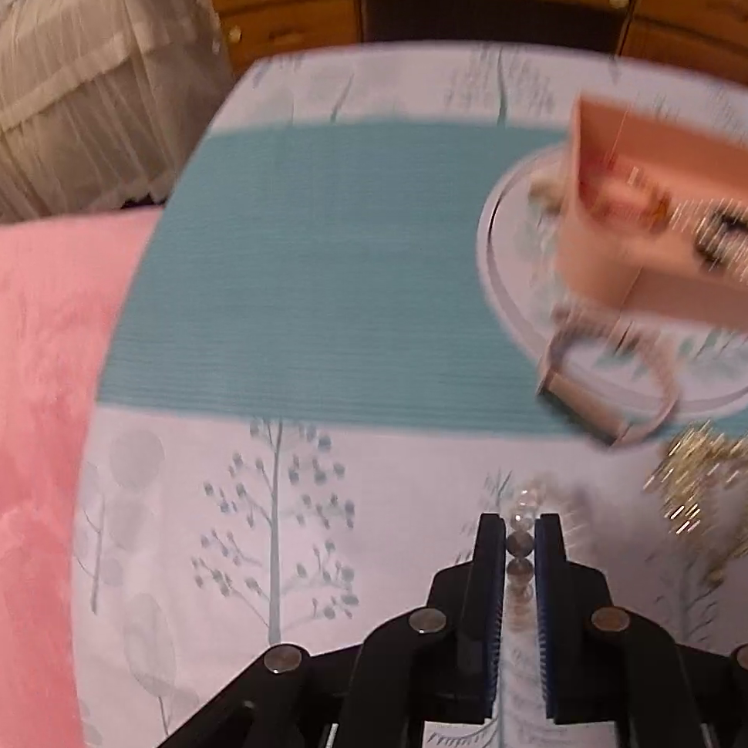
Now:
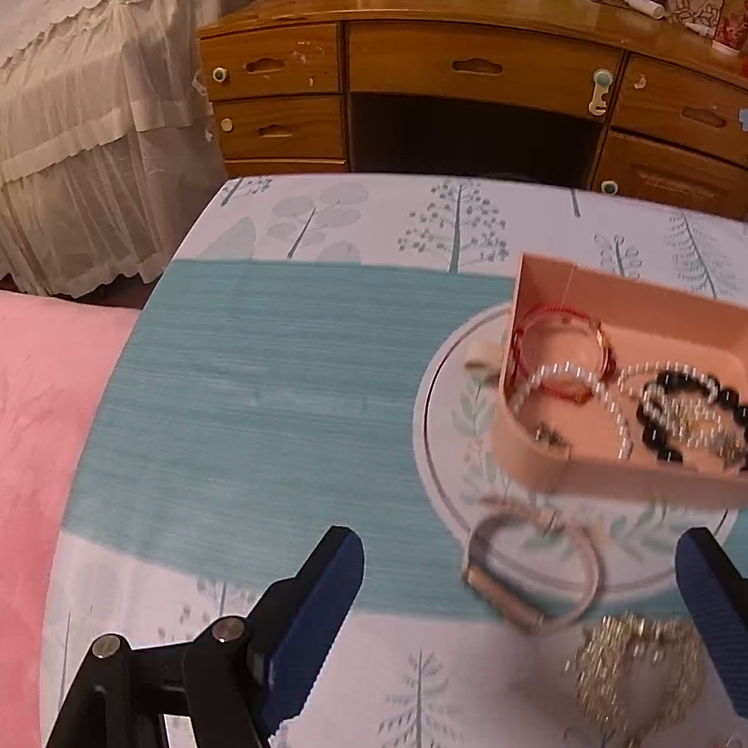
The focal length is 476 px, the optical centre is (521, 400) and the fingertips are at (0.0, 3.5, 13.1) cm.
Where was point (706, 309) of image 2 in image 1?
out of view
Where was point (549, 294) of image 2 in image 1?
[602, 137]
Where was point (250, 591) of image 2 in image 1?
[309, 424]
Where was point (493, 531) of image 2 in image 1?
[567, 345]
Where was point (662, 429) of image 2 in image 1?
[718, 261]
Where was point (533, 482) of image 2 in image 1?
[605, 297]
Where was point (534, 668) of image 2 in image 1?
[612, 486]
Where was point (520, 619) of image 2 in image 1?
[602, 427]
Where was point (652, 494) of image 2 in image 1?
[718, 319]
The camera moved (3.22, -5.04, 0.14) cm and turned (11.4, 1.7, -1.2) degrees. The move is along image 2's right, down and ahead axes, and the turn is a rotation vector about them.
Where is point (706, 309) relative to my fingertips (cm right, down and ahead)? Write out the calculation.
Same point in image 1: out of view, so can't triangulate
Estimated depth ≈ 32.6 cm
Right of the camera ≈ 13.6 cm
Down from the camera ≈ -6.7 cm
From the fingertips = (right, down, depth) - fingertips = (13.6, -6.7, 32.6) - (0.0, 3.5, 13.1) = (13.6, -10.2, 19.5) cm
Between the fingers? no
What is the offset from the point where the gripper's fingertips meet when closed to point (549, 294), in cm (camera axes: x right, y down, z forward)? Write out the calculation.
Same point in image 1: (602, 137)
Lens distortion: too large to triangulate
Estimated depth ≈ 33.2 cm
Right of the camera ≈ 2.0 cm
Down from the camera ≈ -7.6 cm
From the fingertips = (right, down, depth) - fingertips = (2.0, -7.6, 33.2) - (0.0, 3.5, 13.1) = (2.0, -11.1, 20.1) cm
Between the fingers? no
